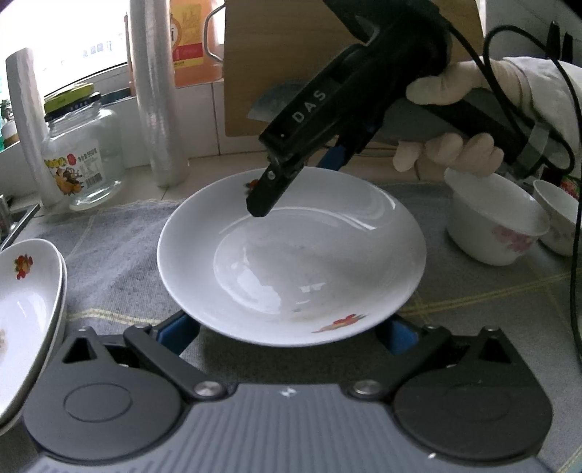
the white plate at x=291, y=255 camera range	18 centimeters
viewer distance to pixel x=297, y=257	18 centimeters
